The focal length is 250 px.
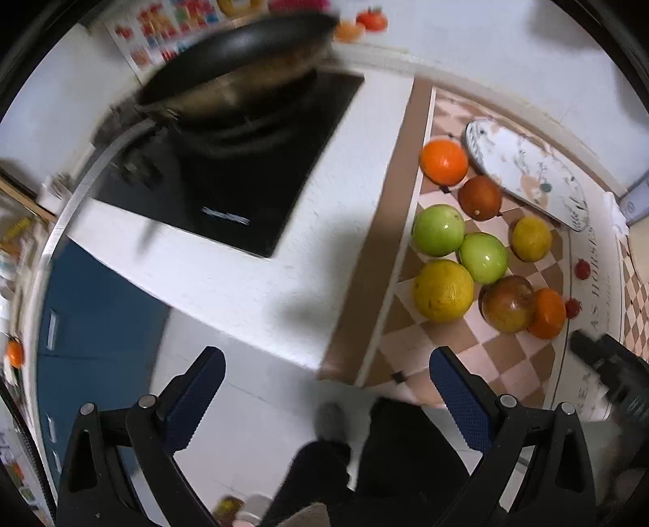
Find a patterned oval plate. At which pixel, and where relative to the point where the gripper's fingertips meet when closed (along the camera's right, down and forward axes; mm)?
(527,174), offset (301, -185, 127)

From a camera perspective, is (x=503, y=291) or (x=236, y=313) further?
(x=236, y=313)

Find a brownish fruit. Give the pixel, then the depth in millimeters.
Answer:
[507,303], 189 millimeters

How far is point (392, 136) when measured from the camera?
29.8cm

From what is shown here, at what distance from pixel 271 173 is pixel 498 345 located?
336mm

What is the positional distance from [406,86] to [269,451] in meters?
1.305

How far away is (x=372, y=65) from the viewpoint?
0.363 m

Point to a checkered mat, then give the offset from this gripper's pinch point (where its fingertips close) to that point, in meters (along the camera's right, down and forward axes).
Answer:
(442, 340), offset (0.116, 0.030, 0.092)

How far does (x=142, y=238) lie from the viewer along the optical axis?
29.9 cm

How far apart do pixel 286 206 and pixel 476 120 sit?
0.310m

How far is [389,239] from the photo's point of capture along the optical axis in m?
0.257

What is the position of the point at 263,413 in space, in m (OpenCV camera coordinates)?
(-0.269, 0.597, 0.928)

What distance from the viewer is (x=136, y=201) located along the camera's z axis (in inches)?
12.54

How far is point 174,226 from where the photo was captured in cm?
28.9

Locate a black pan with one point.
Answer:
(239, 49)

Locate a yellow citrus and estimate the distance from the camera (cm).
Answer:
(443, 291), 19.3 cm

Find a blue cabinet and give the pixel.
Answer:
(93,324)

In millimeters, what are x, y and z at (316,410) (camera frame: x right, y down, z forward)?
(-39, 555, 915)

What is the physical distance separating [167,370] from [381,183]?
4.175ft

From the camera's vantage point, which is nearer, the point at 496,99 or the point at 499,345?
the point at 499,345

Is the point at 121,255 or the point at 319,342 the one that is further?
the point at 121,255

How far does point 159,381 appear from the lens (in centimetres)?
98.6

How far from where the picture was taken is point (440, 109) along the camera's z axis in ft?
1.020
